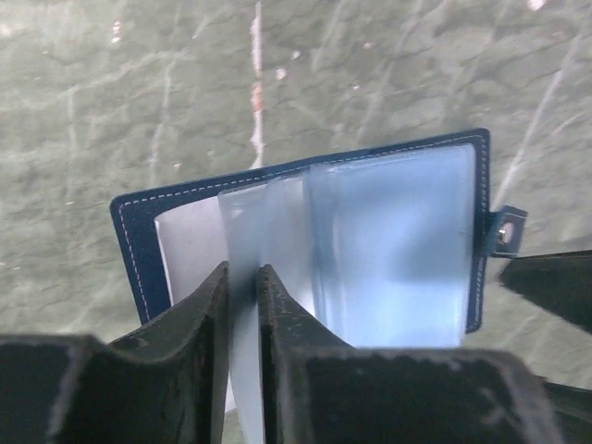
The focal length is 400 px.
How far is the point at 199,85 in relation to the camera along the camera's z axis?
143 millimetres

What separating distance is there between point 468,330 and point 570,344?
0.074 m

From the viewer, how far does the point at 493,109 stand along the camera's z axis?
18.1 centimetres

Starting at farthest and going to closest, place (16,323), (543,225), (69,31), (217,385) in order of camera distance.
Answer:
1. (543,225)
2. (16,323)
3. (69,31)
4. (217,385)

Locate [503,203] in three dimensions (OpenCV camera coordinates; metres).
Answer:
(0.098, -0.009, 0.198)

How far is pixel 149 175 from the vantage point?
147 mm

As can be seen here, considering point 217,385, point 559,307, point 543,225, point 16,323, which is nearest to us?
point 217,385

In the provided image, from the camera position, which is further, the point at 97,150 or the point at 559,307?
the point at 559,307

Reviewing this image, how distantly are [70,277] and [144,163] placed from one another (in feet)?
0.179

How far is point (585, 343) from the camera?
0.245 meters

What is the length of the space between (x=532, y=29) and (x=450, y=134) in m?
0.054

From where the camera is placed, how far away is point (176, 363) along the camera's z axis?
0.057m

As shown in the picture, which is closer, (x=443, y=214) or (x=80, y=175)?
(x=80, y=175)

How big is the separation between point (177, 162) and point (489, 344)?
18.8 centimetres

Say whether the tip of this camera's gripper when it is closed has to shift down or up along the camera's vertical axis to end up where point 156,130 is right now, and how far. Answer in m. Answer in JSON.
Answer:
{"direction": "up", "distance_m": 0.052}

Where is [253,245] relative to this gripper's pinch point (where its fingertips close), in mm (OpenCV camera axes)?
(2, -9, 11)

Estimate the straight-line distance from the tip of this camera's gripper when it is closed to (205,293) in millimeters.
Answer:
40

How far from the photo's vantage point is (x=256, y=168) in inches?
6.23

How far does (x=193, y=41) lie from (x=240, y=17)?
0.019m

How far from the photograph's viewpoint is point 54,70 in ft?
0.420

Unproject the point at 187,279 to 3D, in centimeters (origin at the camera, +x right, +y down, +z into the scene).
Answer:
(-4.5, 2.4, 16.0)

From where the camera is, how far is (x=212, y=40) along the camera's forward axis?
0.140m

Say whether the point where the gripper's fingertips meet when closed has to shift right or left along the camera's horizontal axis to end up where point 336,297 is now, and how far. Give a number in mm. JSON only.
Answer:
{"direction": "right", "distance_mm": 36}

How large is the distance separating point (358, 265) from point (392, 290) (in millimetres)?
22

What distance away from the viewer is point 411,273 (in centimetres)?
18.5

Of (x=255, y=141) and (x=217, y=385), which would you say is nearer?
(x=217, y=385)

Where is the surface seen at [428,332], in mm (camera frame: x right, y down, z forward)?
(64, 54, 198)
